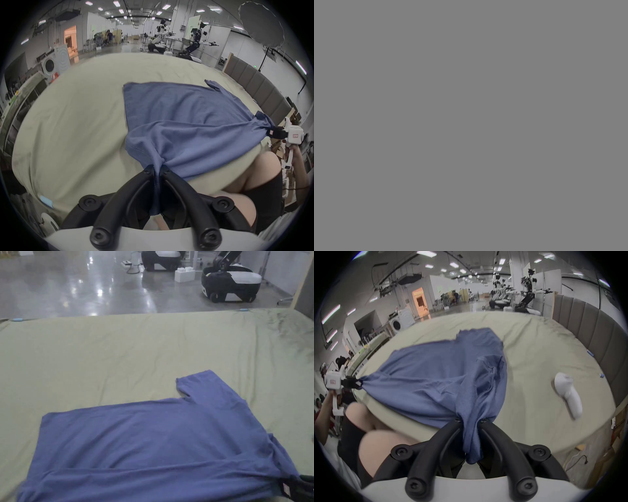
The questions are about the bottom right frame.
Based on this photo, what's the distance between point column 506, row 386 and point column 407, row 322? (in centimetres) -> 325.6 cm
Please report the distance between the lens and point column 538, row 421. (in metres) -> 0.145 m
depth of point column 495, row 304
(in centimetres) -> 291.3 cm
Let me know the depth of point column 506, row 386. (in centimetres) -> 20.7 cm
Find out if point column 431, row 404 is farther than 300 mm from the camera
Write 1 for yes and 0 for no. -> 0
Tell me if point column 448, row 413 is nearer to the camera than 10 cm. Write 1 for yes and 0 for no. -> 0
